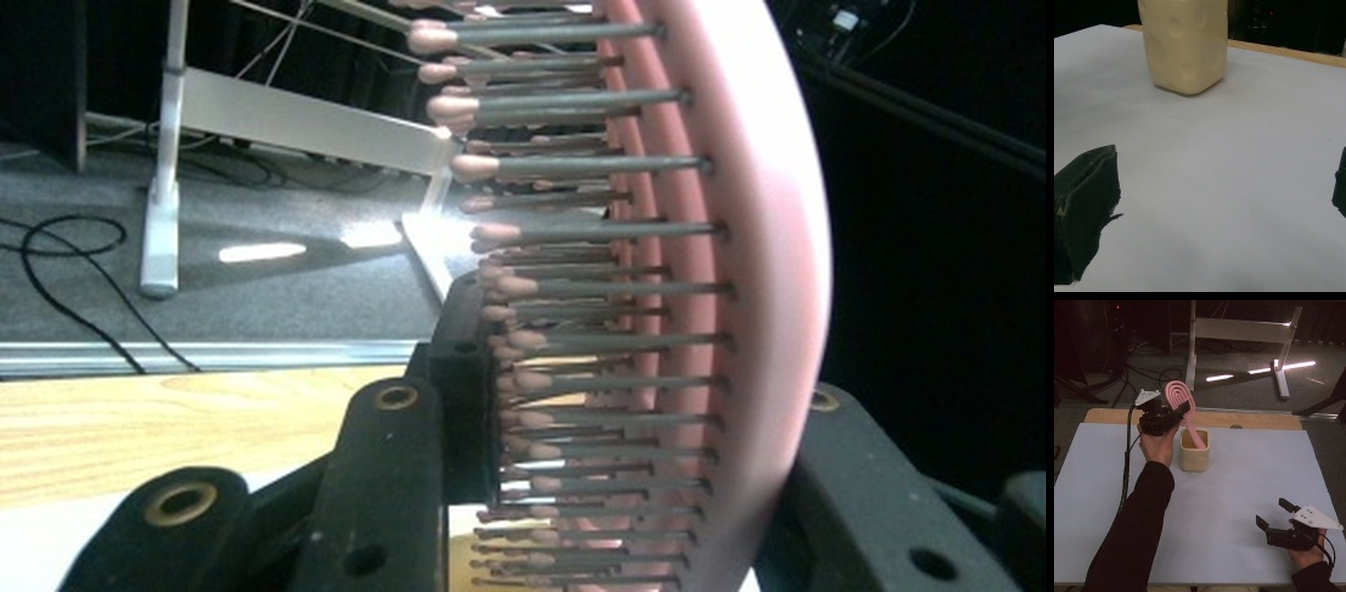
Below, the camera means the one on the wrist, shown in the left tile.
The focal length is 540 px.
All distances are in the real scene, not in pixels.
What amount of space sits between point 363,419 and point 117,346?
1.265 m

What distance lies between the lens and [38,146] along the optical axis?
124.9 cm

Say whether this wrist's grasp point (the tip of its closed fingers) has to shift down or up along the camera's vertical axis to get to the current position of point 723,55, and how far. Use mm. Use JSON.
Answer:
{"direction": "up", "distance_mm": 32}

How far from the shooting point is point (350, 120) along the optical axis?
150.9 centimetres

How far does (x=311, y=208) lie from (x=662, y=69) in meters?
1.854

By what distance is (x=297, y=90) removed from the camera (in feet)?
5.373

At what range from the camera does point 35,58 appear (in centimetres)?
113.6

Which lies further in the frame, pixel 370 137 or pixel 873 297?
pixel 370 137

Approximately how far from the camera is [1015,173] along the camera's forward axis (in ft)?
2.939

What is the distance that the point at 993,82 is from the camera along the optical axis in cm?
94.6

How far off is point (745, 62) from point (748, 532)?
58mm

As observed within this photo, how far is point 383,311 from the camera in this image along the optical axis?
1.485 metres

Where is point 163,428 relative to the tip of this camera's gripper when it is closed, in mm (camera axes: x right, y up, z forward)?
(-221, -70, 200)

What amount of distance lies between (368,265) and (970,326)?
1.446 m

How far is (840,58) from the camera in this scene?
1152 millimetres

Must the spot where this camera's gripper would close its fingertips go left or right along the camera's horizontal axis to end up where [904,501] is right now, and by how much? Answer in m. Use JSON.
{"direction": "right", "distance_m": 0.032}

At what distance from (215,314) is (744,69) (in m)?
1.388

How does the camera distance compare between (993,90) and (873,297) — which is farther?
(873,297)

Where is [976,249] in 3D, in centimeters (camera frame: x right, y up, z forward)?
(80.9, 8.4, 94.9)

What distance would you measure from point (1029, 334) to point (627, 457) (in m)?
1.171

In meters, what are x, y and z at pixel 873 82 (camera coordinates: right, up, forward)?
(0.708, 0.432, 1.070)

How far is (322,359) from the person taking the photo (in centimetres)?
125.6

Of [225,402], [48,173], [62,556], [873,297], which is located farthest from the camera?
[48,173]

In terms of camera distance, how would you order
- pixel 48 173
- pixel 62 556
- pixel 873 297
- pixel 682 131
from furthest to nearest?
pixel 48 173 → pixel 873 297 → pixel 62 556 → pixel 682 131

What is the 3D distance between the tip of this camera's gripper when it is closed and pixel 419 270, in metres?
1.646

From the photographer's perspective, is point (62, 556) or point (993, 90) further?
point (993, 90)

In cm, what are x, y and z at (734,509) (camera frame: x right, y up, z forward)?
(2.7, -2.8, 6.9)
